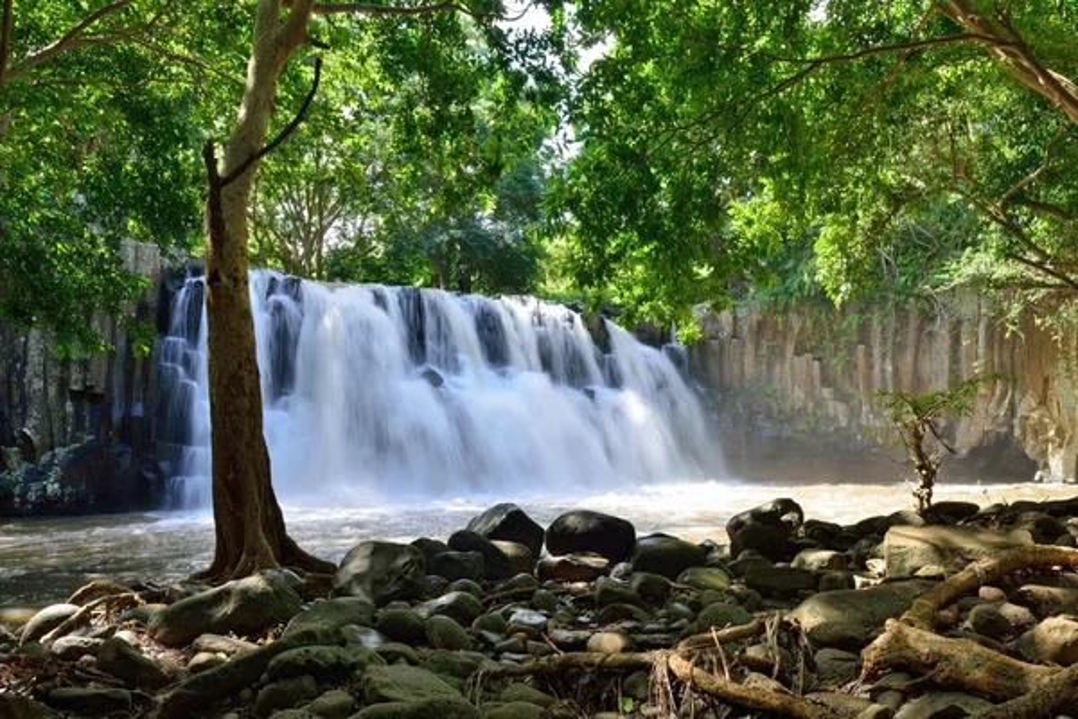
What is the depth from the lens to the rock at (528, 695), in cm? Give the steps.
Edges: (500, 692), (557, 700)
Real size parallel to the image plane ≈ 24.9 cm
Apparent size = √((557 - 500)² + (700 - 692)²) = 58 px
Focal length ≈ 800 px
Distance = focal length × real size / apparent size = 800 × 24.9 / 58 = 343.4 cm
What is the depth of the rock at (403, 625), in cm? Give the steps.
Edges: (374, 627), (425, 627)
Real size parallel to the image plane ≈ 28.9 cm
Apparent size = 425 - 374 = 51 px
Distance = focal length × real size / apparent size = 800 × 28.9 / 51 = 453.3 cm
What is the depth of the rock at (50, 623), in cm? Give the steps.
Edges: (22, 644), (77, 605)
Real size parallel to the image plane ≈ 43.0 cm
Apparent size = √((77 - 22)² + (644 - 605)²) = 67 px
Distance = focal length × real size / apparent size = 800 × 43.0 / 67 = 513.4 cm
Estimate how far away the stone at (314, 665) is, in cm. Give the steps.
Edges: (268, 665), (353, 661)
Real size parallel to the image plane ≈ 37.9 cm
Apparent size = √((353 - 268)² + (665 - 661)²) = 85 px
Distance = focal length × real size / apparent size = 800 × 37.9 / 85 = 356.7 cm
